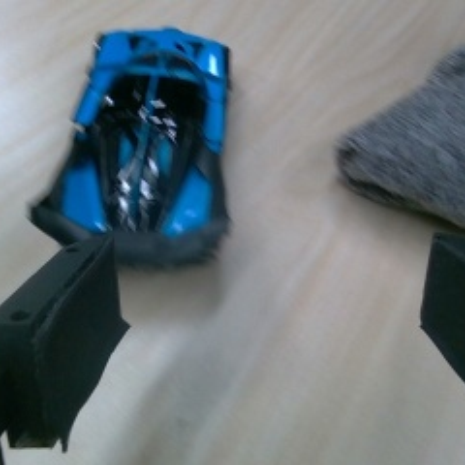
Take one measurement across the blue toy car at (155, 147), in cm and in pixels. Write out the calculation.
Real span ≈ 6.2 cm
Edges: (74, 121), (219, 168)
Apparent span = √((219 − 74)² + (168 − 121)²) = 152 px
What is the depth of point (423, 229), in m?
0.195
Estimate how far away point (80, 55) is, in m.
0.232
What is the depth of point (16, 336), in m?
0.061
